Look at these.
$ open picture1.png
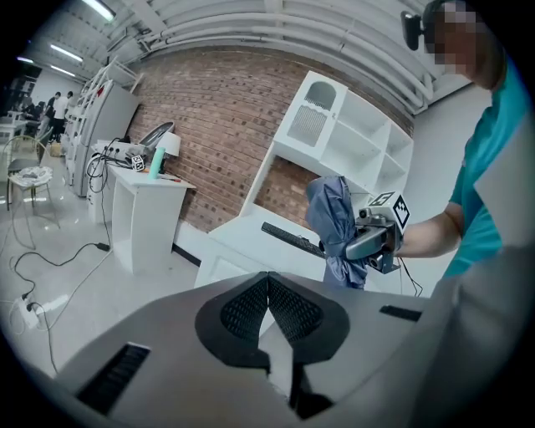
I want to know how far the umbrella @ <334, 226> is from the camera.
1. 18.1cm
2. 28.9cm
1
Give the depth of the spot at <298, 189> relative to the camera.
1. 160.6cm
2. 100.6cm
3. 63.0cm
2
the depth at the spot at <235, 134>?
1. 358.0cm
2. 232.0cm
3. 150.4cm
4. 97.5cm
4
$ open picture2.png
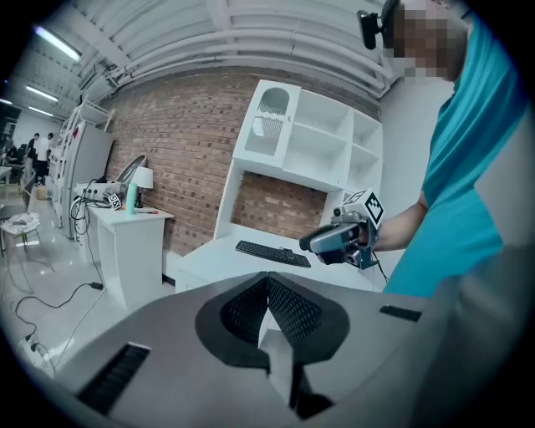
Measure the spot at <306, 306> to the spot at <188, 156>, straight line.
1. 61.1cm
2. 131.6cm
2
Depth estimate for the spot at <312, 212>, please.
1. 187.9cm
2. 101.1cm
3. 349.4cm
2
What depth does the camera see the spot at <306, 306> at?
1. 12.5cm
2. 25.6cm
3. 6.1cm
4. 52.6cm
3
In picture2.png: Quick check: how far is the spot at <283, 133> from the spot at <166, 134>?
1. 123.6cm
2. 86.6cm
1
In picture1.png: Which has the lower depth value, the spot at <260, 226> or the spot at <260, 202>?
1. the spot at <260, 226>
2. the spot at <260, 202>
1
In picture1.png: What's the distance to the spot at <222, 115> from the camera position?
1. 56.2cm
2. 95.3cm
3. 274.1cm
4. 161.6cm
2
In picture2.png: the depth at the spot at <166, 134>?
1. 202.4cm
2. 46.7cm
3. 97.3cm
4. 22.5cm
3
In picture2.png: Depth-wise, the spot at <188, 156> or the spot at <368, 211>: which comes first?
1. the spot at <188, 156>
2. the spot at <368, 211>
2
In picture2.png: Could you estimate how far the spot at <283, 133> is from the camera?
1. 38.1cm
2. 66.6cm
2
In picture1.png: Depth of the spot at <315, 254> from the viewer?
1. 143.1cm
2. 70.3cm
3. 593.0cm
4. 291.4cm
2
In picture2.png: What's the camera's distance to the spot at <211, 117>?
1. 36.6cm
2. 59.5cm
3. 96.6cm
3
